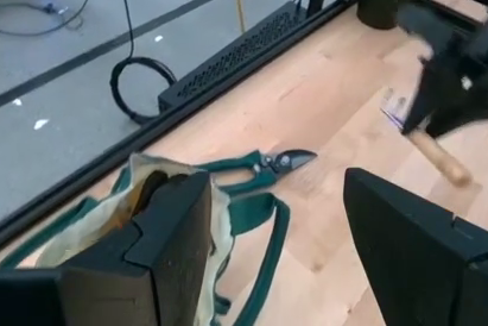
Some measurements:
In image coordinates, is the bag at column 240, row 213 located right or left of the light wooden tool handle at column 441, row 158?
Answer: left
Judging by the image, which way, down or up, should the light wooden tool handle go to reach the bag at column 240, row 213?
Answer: down
